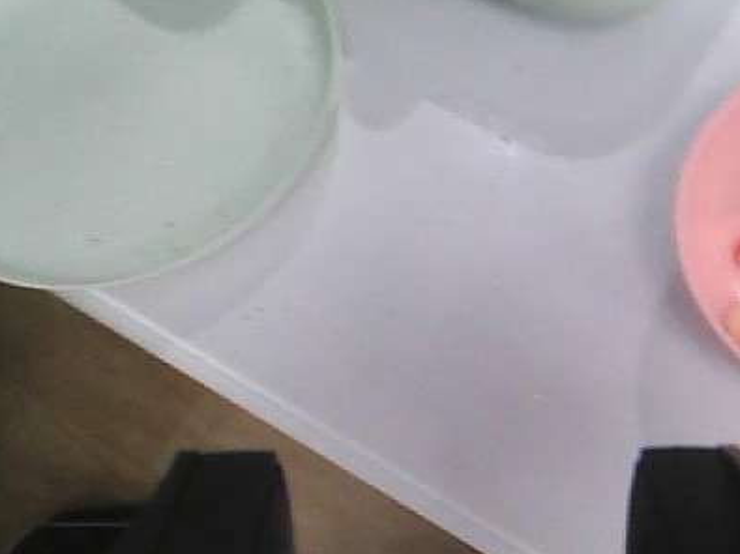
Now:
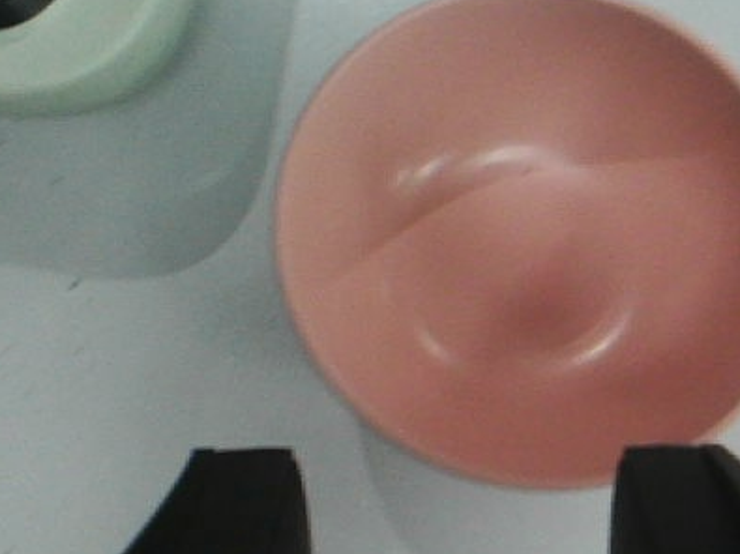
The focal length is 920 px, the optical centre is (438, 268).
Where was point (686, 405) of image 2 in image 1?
out of view
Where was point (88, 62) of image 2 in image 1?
out of view
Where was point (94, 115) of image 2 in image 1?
[552, 33]
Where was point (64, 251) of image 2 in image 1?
[500, 119]
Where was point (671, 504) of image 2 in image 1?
on the gripper
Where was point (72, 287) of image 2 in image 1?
[498, 145]
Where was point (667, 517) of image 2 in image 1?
on the gripper
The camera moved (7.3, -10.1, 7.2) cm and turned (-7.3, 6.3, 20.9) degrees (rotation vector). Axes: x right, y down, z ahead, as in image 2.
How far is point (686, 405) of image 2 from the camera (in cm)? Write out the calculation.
Match in image 1: out of view, so can't triangulate
Estimated depth ≈ 24.9 cm
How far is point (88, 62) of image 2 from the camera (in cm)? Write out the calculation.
Match in image 1: out of view, so can't triangulate
Estimated depth ≈ 24.8 cm
